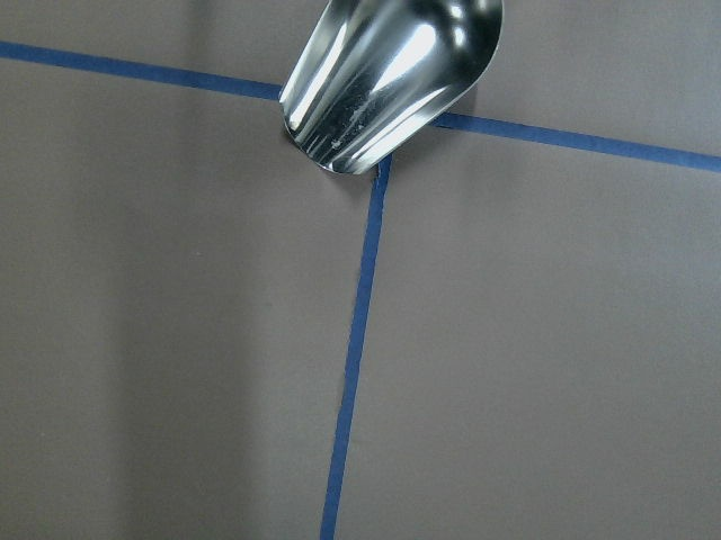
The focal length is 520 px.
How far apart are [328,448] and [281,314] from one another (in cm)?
10.0

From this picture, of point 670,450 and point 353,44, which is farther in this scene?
point 670,450

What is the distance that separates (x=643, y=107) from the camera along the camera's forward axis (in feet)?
1.139

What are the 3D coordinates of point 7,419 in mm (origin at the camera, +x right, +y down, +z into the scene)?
(-240, 102, 350)

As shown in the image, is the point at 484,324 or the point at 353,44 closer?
the point at 353,44

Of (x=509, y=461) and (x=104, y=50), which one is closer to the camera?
(x=104, y=50)

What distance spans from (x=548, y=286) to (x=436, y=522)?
18.5cm

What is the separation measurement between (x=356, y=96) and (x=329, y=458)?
0.243 m

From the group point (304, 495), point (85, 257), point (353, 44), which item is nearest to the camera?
point (353, 44)

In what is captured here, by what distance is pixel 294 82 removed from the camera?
0.321 meters

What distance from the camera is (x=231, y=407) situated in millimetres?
356

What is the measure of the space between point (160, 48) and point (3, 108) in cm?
10.7

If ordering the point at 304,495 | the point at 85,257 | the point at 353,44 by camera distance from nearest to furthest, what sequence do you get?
the point at 353,44 < the point at 85,257 < the point at 304,495

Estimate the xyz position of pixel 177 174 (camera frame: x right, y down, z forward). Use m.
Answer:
(-0.120, -0.061, 0.339)

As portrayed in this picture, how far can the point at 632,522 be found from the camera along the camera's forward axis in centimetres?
37.8

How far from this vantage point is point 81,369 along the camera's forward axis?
1.146ft

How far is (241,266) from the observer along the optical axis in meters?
0.347

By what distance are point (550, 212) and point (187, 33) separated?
26.3 cm

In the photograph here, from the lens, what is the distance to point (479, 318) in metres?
0.357

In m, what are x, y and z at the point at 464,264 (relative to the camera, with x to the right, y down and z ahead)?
(0.070, -0.002, 0.353)

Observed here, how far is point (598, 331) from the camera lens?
1.187 ft

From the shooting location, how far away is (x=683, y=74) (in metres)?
0.346

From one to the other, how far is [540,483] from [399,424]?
4.36 inches
